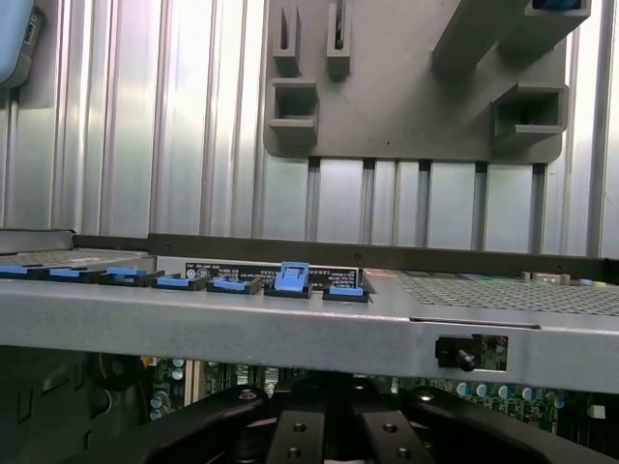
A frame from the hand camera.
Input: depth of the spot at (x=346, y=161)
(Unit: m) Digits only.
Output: 0.279
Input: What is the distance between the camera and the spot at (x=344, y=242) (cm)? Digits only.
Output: 27.8
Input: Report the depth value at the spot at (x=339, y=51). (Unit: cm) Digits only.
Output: 24.8
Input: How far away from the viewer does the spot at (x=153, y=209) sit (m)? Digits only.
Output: 0.290
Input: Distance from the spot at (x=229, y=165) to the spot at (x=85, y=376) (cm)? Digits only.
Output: 16.5
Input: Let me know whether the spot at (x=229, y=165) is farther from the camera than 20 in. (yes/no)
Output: no
